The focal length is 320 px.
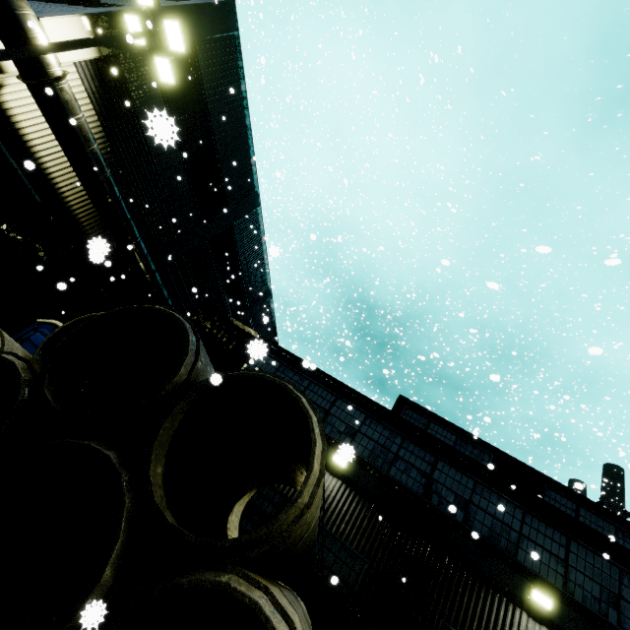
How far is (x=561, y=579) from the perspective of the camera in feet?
27.8

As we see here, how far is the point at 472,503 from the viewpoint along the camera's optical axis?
9.62 m

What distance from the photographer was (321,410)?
11523 millimetres

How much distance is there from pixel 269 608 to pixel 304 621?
2.33 meters

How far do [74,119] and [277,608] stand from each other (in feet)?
37.7

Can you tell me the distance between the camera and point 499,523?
9289 millimetres

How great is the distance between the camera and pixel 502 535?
9086 mm

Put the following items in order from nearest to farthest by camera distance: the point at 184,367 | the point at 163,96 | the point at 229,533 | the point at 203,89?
the point at 184,367 → the point at 229,533 → the point at 163,96 → the point at 203,89

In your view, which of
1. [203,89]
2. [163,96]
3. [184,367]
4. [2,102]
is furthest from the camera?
[203,89]

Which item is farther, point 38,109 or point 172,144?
point 38,109

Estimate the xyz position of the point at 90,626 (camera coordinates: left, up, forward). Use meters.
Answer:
(1.64, -2.27, 2.29)

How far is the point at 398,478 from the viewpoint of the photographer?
1005cm

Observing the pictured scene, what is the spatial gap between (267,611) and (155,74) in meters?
15.4

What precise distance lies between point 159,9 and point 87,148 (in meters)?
5.65

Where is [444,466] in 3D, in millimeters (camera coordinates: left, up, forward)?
(-4241, -4951, 10320)

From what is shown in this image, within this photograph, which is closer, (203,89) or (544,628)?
(544,628)

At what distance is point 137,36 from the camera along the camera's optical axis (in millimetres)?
8930

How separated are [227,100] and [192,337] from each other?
47.4 feet

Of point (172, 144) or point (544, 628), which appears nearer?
point (172, 144)

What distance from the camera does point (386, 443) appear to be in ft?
35.4

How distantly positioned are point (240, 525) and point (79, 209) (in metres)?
12.0

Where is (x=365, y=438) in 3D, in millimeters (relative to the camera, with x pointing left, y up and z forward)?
(-1751, -4268, 10883)

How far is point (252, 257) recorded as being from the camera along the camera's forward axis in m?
21.2
